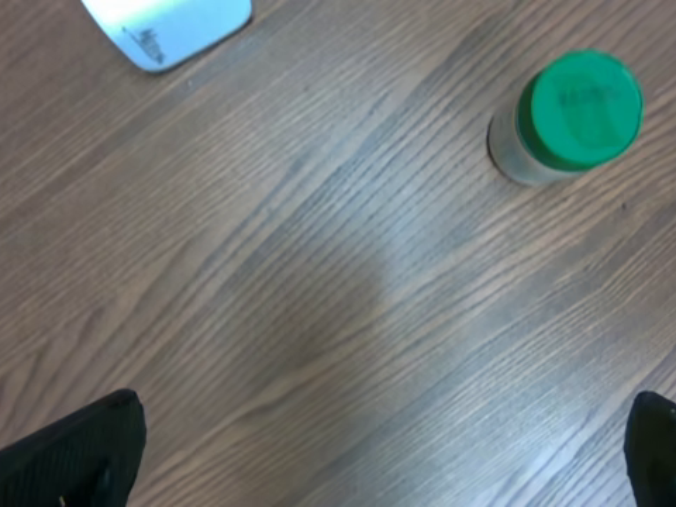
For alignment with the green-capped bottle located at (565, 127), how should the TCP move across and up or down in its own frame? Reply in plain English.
In the tool frame, pointing the fingers straight at the green-capped bottle located at (565, 127) calls for a shift of 10.6 cm right and 2.4 cm up.

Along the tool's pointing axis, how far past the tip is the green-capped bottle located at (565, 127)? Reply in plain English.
The green-capped bottle located at (565, 127) lies ahead of the gripper tips, along the gripper axis, by 19.1 cm.

